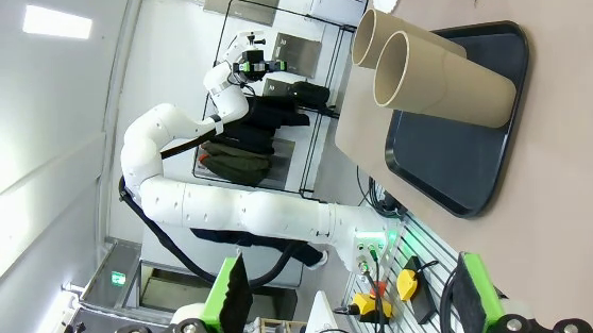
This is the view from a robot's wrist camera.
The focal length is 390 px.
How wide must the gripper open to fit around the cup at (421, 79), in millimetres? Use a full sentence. The width across the cup at (421, 79) works out to 73 millimetres.
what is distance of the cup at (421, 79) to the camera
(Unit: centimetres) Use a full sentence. From the lens, the cup at (421, 79) is about 38.3 centimetres away.
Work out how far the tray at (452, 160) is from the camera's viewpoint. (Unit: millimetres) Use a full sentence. The depth of the tray at (452, 160) is 549 millimetres.
